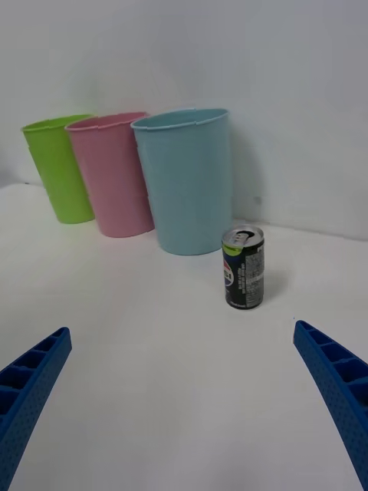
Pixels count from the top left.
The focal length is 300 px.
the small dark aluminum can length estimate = 11.2 centimetres
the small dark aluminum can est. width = 5.0 centimetres
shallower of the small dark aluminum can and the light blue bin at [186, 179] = The small dark aluminum can
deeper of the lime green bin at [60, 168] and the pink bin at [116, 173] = The lime green bin
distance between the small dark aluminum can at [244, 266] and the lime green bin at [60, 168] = 48.0 centimetres
